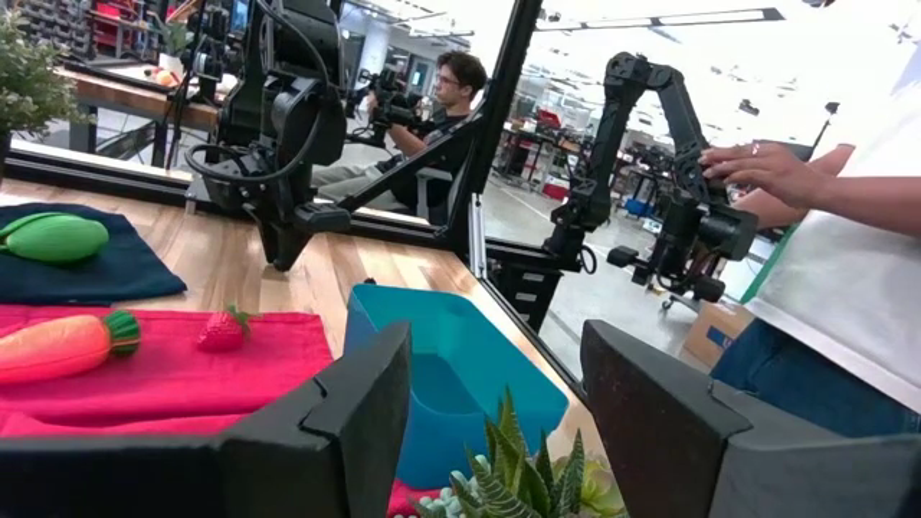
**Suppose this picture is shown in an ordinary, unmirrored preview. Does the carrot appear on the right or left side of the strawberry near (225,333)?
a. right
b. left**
b.

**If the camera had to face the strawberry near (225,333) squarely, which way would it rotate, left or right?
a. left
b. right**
a.

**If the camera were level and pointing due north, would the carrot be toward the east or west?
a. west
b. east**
a.

